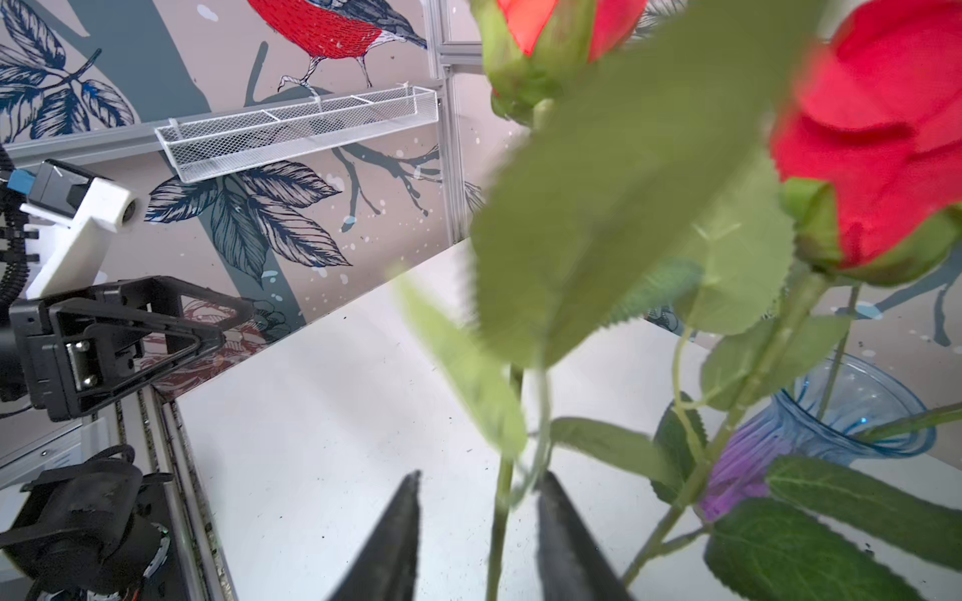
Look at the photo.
(1) To find the blue vase at (873, 399) in a copy of this photo flipped top-to-bottom, should you look on the right or left?
Solution: right
(2) In a coordinate system for this image where y increases upward, would the red rose at (870, 134) get a higher y value than the blue vase at (873, 399)?
Solution: yes
(3) Stitching this image onto the right end of a panorama, would the red rose at (870, 134) sit nearer the stitch line than the far edge?
Solution: no
(4) Starting at the camera, which would the arm touch after the longer straight move, the thin green stem at (813, 284) or the blue vase at (873, 399)?
Solution: the blue vase
(5) Sweeping your eyes across from the right edge, would the blue vase at (873, 399) be seen after or before the midpoint?
Solution: before
(6) Would an arrow drawn from the gripper pointing away from the thin green stem at (813, 284) aim to the right or left?
Solution: left
